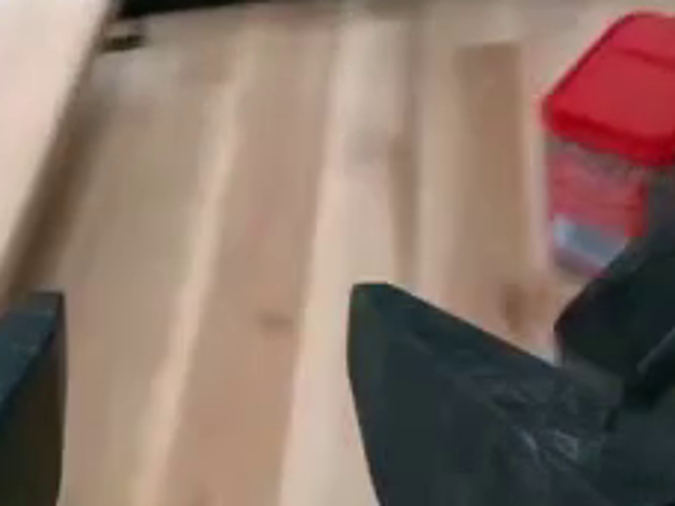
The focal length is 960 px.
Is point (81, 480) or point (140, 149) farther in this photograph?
point (140, 149)

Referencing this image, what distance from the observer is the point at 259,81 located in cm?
50.7

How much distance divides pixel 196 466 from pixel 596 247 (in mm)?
165

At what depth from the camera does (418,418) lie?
9.1 centimetres

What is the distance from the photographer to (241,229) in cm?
44.0

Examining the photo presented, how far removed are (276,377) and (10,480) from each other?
0.315 metres

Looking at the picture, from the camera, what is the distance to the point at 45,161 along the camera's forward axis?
16.89 inches

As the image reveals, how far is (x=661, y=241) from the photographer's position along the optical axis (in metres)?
0.297

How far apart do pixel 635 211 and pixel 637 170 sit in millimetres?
19

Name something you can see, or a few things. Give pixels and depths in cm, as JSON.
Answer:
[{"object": "red tin", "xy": [652, 125], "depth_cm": 32.6}]

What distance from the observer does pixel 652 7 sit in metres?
0.491

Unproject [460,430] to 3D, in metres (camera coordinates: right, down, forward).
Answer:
(0.009, 0.014, 0.083)

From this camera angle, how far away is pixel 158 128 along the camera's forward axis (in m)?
0.496

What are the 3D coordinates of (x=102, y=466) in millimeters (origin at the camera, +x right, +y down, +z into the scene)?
(-92, 83, 371)

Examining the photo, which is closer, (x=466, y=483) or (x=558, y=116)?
(x=466, y=483)

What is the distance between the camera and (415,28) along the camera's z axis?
511mm

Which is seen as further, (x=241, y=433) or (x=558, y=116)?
(x=241, y=433)

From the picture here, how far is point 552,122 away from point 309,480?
14.9cm
